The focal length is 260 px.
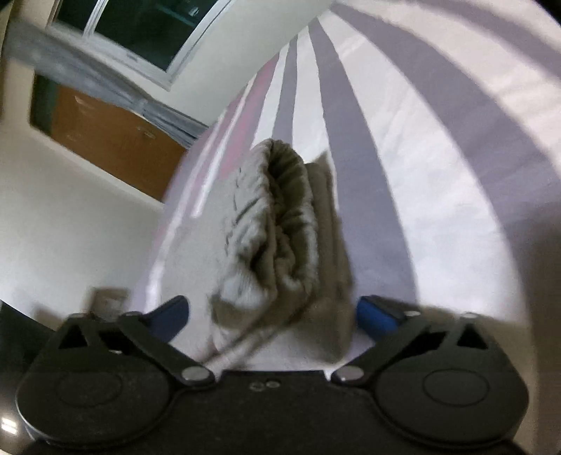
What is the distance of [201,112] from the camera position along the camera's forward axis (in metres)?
1.663

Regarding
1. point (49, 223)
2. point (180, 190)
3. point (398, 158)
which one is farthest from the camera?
point (49, 223)

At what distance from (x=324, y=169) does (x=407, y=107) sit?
9.8cm

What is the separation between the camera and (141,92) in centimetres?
146.9

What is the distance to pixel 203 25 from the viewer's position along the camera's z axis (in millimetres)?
1191

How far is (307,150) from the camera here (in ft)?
0.906

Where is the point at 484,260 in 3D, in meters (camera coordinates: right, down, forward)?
(0.103, 0.010, 0.094)

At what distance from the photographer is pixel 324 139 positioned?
25.8cm

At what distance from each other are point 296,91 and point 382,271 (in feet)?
1.259

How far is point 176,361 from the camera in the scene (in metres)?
0.061

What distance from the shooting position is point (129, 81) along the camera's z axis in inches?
55.60

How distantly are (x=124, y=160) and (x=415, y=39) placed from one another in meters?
2.374

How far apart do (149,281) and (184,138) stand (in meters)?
1.360

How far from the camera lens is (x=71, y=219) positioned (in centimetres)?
176.4

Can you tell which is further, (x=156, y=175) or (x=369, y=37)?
(x=156, y=175)

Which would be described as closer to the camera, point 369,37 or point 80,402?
point 80,402

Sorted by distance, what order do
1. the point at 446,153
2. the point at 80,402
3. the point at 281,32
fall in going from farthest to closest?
the point at 281,32 → the point at 446,153 → the point at 80,402

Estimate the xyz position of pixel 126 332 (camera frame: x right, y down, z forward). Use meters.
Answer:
(-0.049, 0.031, 0.073)

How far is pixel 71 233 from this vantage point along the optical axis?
1737 millimetres

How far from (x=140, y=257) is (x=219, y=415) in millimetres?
2379

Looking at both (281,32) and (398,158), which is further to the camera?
(281,32)

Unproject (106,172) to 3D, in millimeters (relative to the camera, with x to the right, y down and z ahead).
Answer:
(-1594, -651, 2102)

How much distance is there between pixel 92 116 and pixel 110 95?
40.7 cm
